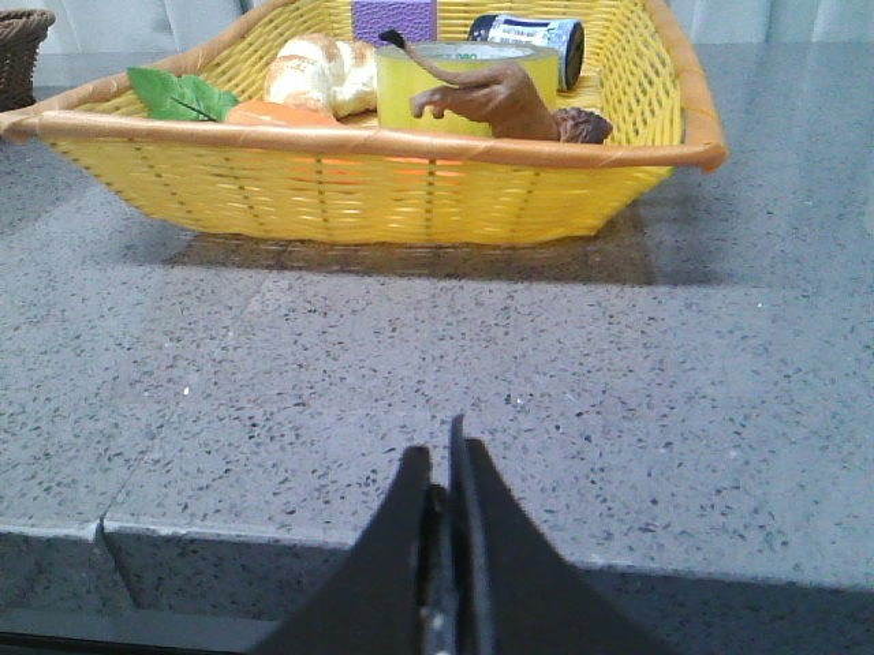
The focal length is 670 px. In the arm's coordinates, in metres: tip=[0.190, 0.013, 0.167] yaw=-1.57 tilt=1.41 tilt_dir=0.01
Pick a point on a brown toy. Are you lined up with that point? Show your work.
Brown toy: at (499, 98)
Going straight down, the gripper lands: below the image
Error right in the image ≈ 0.028 m
Error up in the image ≈ 0.233 m
Image right, in the arm's axes = (cos(yaw), sin(yaw)) = (cos(-1.57), sin(-1.57)) = (0.001, -1.000)
Image up, in the arm's axes = (-sin(yaw), cos(yaw)) = (1.000, 0.001)
Move = error right × image right + error up × image up = 0.028 × (0.001, -1.000) + 0.233 × (1.000, 0.001) = (0.233, -0.028) m
Target = tip + move = (0.190, 0.013) + (0.233, -0.028) = (0.423, -0.015) m
Length of the move = √(0.233² + (-0.028)²) = 0.235 m
Lined up (within 0.02 m)? 0.235 ≥ 0.02, so no
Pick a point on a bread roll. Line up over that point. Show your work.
Bread roll: at (320, 75)
Going straight down, the gripper lands: below the image
Error right in the image ≈ -0.077 m
Error up in the image ≈ 0.374 m
Image right, in the arm's axes = (cos(yaw), sin(yaw)) = (cos(-1.57), sin(-1.57)) = (0.001, -1.000)
Image up, in the arm's axes = (-sin(yaw), cos(yaw)) = (1.000, 0.001)
Move = error right × image right + error up × image up = -0.077 × (0.001, -1.000) + 0.374 × (1.000, 0.001) = (0.374, 0.077) m
Target = tip + move = (0.190, 0.013) + (0.374, 0.077) = (0.564, 0.090) m
Length of the move = √(0.374² + 0.077²) = 0.382 m
Lined up to begin with (within 0.02 m)? 0.382 ≥ 0.02, so no
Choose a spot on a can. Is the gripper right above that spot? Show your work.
Can: at (525, 33)
Going straight down, the gripper lands: below the image
Error right in the image ≈ 0.063 m
Error up in the image ≈ 0.432 m
Image right, in the arm's axes = (cos(yaw), sin(yaw)) = (cos(-1.57), sin(-1.57)) = (0.001, -1.000)
Image up, in the arm's axes = (-sin(yaw), cos(yaw)) = (1.000, 0.001)
Move = error right × image right + error up × image up = 0.063 × (0.001, -1.000) + 0.432 × (1.000, 0.001) = (0.432, -0.063) m
Target = tip + move = (0.190, 0.013) + (0.432, -0.063) = (0.622, -0.050) m
Length of the move = √(0.432² + (-0.063)²) = 0.437 m
Lined up (within 0.02 m)? 0.437 ≥ 0.02, so no
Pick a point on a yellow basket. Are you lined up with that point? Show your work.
Yellow basket: at (368, 191)
Going straight down, the gripper lands: below the image
Error right in the image ≈ -0.031 m
Error up in the image ≈ 0.182 m
Image right, in the arm's axes = (cos(yaw), sin(yaw)) = (cos(-1.57), sin(-1.57)) = (0.001, -1.000)
Image up, in the arm's axes = (-sin(yaw), cos(yaw)) = (1.000, 0.001)
Move = error right × image right + error up × image up = -0.031 × (0.001, -1.000) + 0.182 × (1.000, 0.001) = (0.182, 0.031) m
Target = tip + move = (0.190, 0.013) + (0.182, 0.031) = (0.372, 0.044) m
Length of the move = √(0.182² + 0.031²) = 0.185 m
Lined up (within 0.02 m)? 0.185 ≥ 0.02, so no
